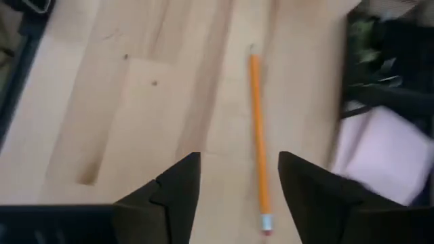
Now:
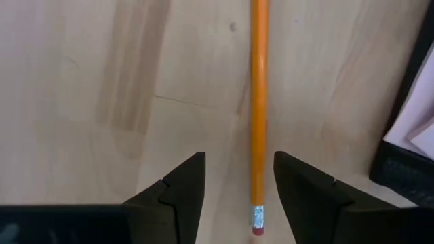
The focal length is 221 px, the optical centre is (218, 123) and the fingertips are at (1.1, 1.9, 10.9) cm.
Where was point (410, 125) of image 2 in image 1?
[344, 161]
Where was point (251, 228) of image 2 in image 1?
[262, 231]
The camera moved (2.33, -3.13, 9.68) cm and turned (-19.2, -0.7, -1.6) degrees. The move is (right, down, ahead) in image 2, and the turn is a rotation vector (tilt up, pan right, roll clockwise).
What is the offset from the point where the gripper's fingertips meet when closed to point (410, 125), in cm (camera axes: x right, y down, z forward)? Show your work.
In image 1: (344, 161)
Lens distortion: small
Corrected for the turn = (344, 161) rotated by (19.2, 0.7, 1.6) degrees = (347, 90)
Disparity in x = 347 - 410 = -63 px
Pixels from centre = 347 - 218 = 129 px
Depth = (focal length * move right - pixels from centre * move ahead) / disparity = (221 * 2.33 - 129 * 9.68) / (-63) = (514.93 - 1248.72) / (-63) = -733.79 / (-63) = 11.6 cm
Right of the camera = (x - centre x) * depth / focal length = (410 - 218) * 11.6 / 221 = 10.1 cm
Down from the camera = (y - centre y) * depth / focal length = (125 - 123) * 11.6 / 221 = 0.1 cm
Offset = (right, down, depth) - fingertips = (10.1, 0.1, 11.6) - (1.1, 1.9, 10.9) = (9.0, -1.8, 0.7) cm
Would the fingertips close on that exact spot? no
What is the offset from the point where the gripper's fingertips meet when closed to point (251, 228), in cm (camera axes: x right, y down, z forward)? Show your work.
In image 1: (262, 231)
Lens distortion: small
Corrected for the turn = (262, 231) rotated by (19.2, 0.7, 1.6) degrees = (259, 151)
Disparity in y = 151 - 228 = -77 px
Pixels from centre = 151 - 123 = 28 px
Depth = (focal length * move down - pixels from centre * move ahead) / disparity = (221 * (-3.13) - 28 * 9.68) / (-77) = (-691.73 - 271.04) / (-77) = -962.77 / (-77) = 12.5 cm
Right of the camera = (x - centre x) * depth / focal length = (251 - 218) * 12.5 / 221 = 1.9 cm
Down from the camera = (y - centre y) * depth / focal length = (228 - 123) * 12.5 / 221 = 5.9 cm
Offset = (right, down, depth) - fingertips = (1.9, 5.9, 12.5) - (1.1, 1.9, 10.9) = (0.8, 4.0, 1.6) cm
Would the fingertips close on that exact spot? no
